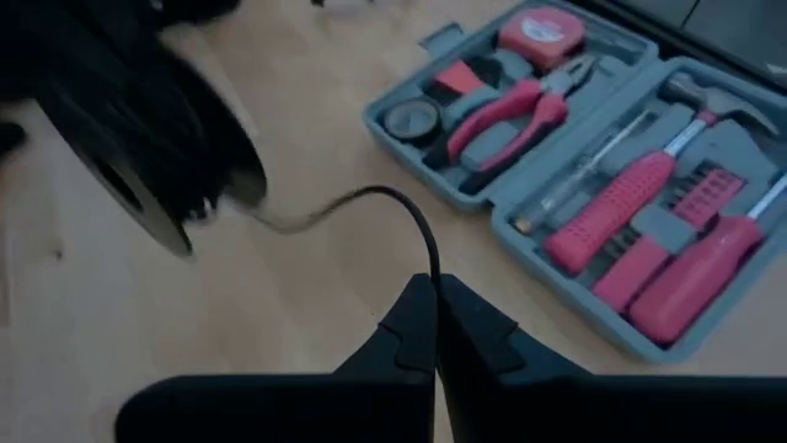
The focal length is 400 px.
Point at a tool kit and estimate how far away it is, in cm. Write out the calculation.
Pixel: (616, 148)
Edge pixels: (474, 33), (761, 271)
Apparent span = √((761 - 474)² + (271 - 33)²) = 373 px
True span ≈ 25.7 cm
Depth = focal length · true span / apparent span = 400 · 25.7 / 373 = 27.6 cm
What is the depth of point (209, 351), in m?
0.249
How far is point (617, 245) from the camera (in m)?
0.231
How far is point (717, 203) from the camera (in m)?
0.234
